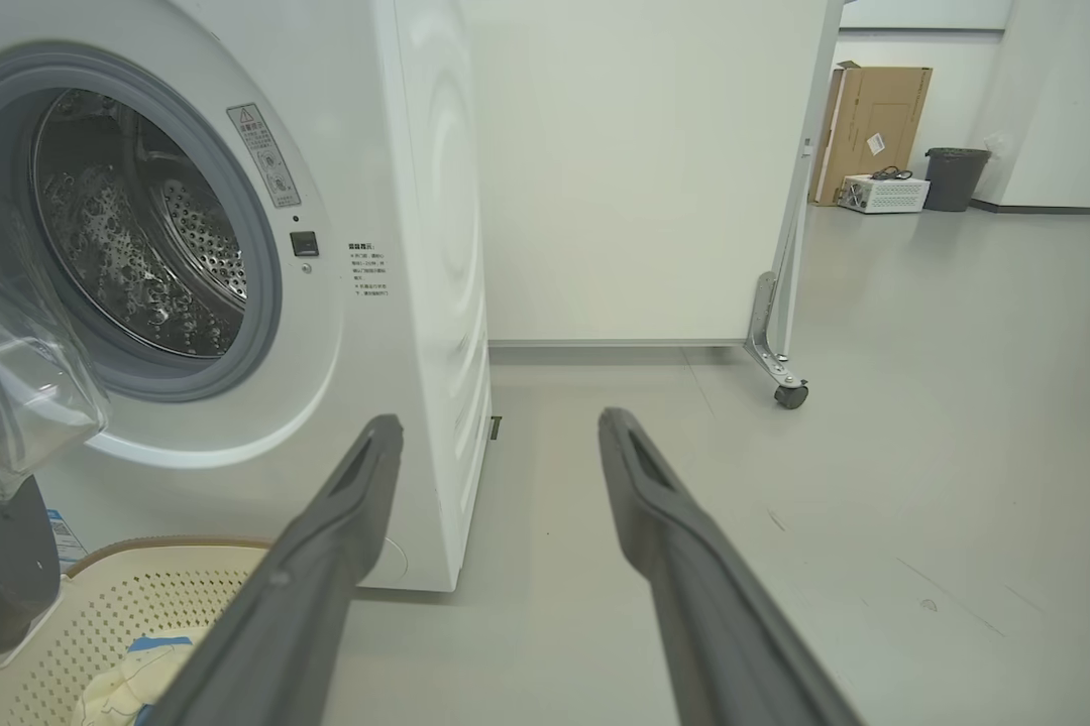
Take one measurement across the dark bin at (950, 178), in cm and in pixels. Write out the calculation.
Physical size ≈ 26.0 cm
Opposite edges: (927, 178), (978, 180)
Size in pixels = √((978 - 927)² + (180 - 178)²) = 51 px
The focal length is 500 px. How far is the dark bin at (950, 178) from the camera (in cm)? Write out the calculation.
Distance = focal length × physical size / size in pixels = 500 × 26.0 / 51 = 254.9 cm
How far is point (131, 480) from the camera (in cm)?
57.9
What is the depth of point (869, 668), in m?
0.54
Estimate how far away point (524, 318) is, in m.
1.13
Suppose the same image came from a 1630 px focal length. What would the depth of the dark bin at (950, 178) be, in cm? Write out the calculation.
Distance = focal length × physical size / size in pixels = 1630 × 26.0 / 51 = 831.0 cm
